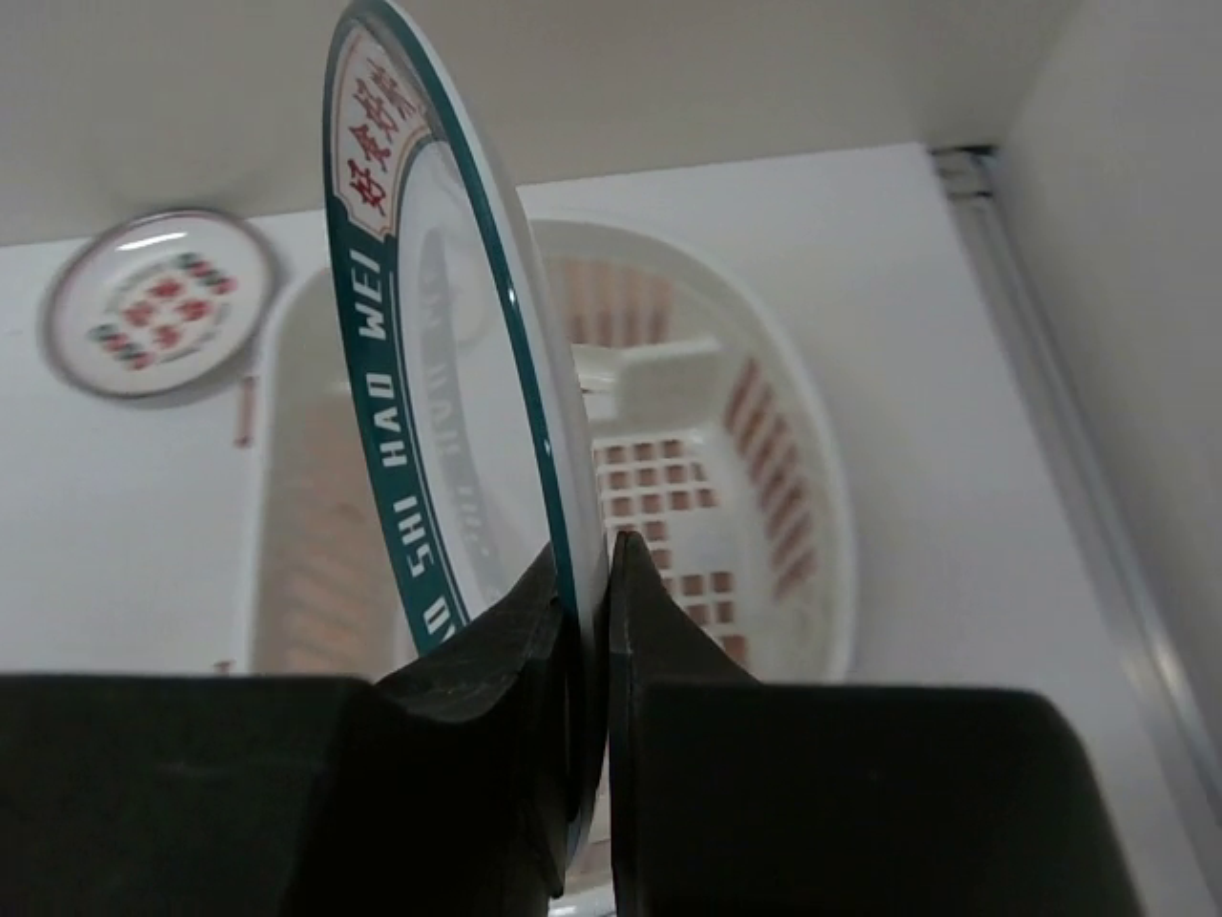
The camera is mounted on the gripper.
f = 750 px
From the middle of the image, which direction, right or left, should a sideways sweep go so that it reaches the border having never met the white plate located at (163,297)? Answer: Right
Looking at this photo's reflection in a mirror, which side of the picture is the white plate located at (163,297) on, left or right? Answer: Right
